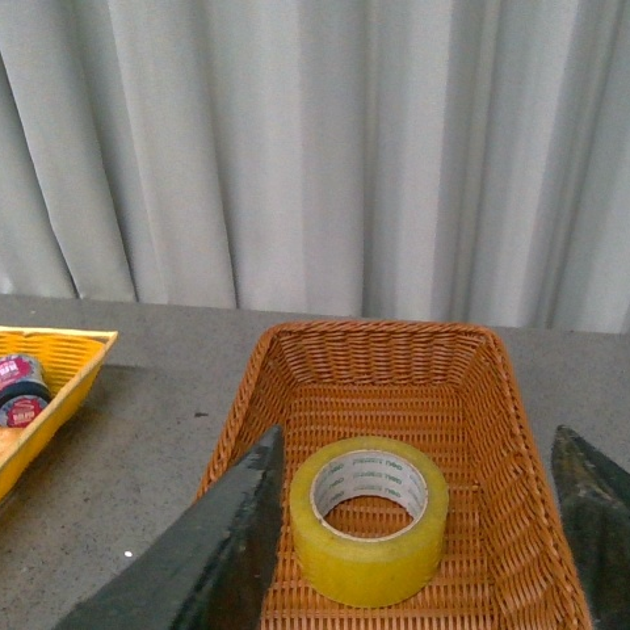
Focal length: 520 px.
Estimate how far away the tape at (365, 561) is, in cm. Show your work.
Real span ≈ 10.3 cm
Opposite edges: (292, 521), (445, 521)
Span in pixels = 445 - 292 = 153 px
Distance from the camera = focal length · real span / span in pixels = 520 · 10.3 / 153 = 35.0 cm
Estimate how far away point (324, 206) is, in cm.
62.6
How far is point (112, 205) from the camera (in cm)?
67.3
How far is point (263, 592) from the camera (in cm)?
8.6
